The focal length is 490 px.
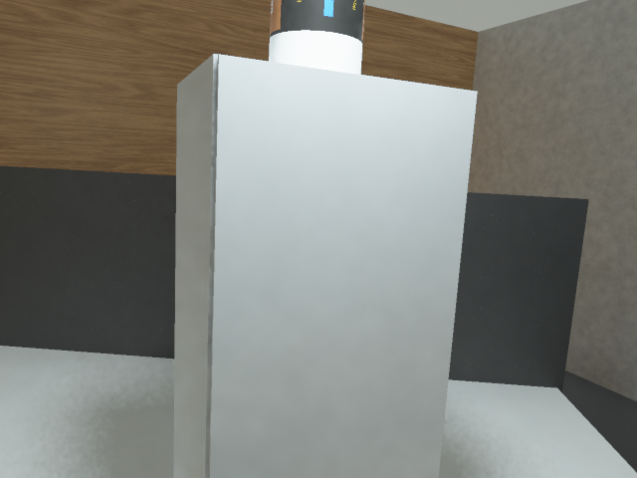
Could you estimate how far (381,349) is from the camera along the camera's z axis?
0.443 m

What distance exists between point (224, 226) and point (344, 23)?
21.0 cm

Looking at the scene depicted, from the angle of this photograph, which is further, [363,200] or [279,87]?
[363,200]

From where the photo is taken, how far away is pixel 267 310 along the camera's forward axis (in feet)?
1.281

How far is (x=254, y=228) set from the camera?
1.230 feet

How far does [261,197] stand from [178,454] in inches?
12.98

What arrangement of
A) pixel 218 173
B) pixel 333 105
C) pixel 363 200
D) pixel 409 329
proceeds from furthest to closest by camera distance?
pixel 409 329 → pixel 363 200 → pixel 333 105 → pixel 218 173

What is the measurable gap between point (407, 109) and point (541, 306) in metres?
0.812

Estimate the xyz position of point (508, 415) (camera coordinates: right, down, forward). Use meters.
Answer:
(0.372, 0.347, 0.952)

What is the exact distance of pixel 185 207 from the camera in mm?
466

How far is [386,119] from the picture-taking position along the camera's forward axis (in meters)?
0.407

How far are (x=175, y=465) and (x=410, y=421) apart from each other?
27.8 cm

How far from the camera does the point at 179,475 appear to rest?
527mm

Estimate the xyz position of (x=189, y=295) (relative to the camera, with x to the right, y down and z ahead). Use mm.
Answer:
(-120, 52, 452)

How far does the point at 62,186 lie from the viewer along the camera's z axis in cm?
108.9

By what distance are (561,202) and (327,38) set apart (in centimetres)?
79.8

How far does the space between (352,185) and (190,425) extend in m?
0.271

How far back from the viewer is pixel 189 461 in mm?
465

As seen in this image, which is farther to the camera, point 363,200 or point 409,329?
point 409,329

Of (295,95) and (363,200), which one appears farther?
(363,200)

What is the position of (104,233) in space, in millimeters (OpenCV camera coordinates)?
(-485, -12, 1100)

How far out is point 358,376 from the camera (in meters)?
0.438

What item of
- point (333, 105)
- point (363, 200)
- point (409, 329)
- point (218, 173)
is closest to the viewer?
point (218, 173)
